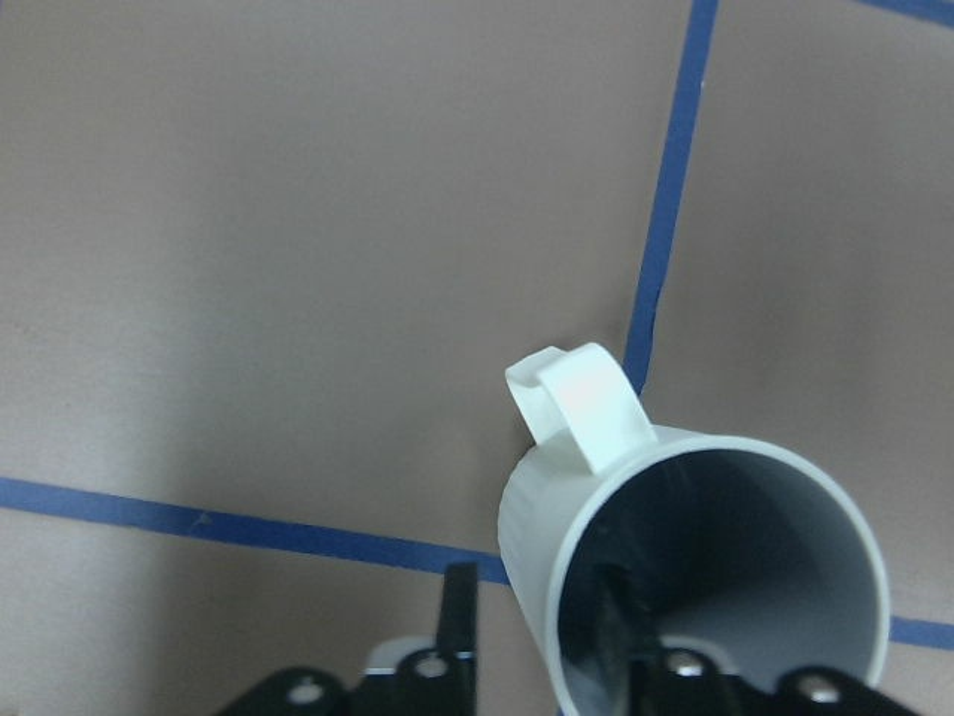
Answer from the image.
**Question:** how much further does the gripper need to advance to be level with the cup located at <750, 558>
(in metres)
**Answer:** 0.049 metres

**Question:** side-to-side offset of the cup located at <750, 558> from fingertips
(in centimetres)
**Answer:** 6.9 centimetres right

